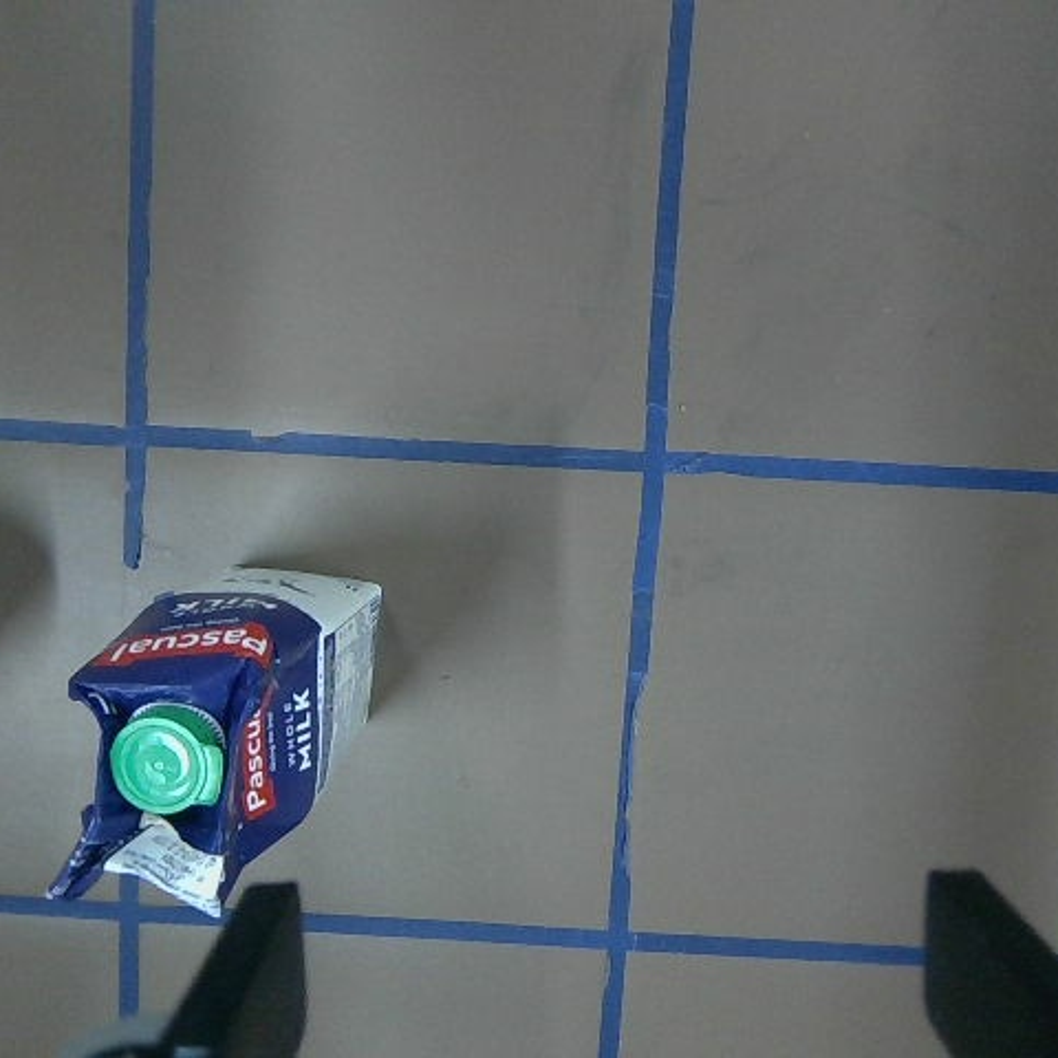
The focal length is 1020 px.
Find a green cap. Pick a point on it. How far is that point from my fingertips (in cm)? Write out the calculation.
Where the fingertips would meet: at (608, 905), depth ≈ 16.0 cm
Green cap: at (166, 754), depth ≈ 30.2 cm
Ahead = object depth − fingertip depth = 30.2 − 16.0 = 14.2 cm
Right of the fingertips ≈ -12.1 cm
Down from the fingertips ≈ 0.9 cm
Straight-line distance = √(ahead² + right² + down²) = √(14.2² + (-12.1)² + 0.9²) = 18.7 cm
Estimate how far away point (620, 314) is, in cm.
47.2
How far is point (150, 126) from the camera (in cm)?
46.4
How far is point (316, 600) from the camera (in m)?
0.41
